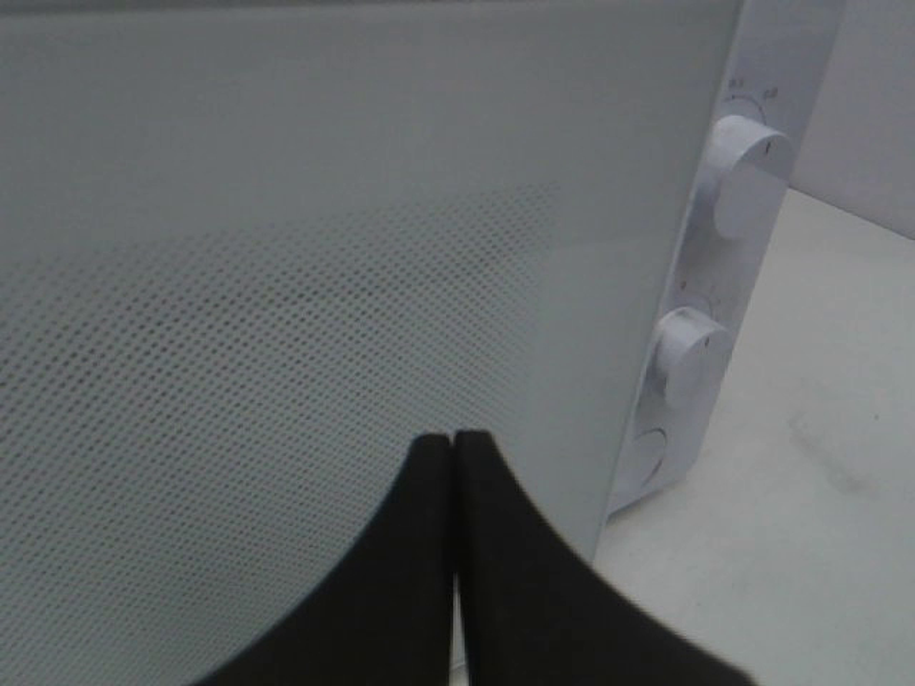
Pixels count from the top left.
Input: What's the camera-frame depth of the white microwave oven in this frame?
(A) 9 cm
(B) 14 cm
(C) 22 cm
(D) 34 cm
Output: B
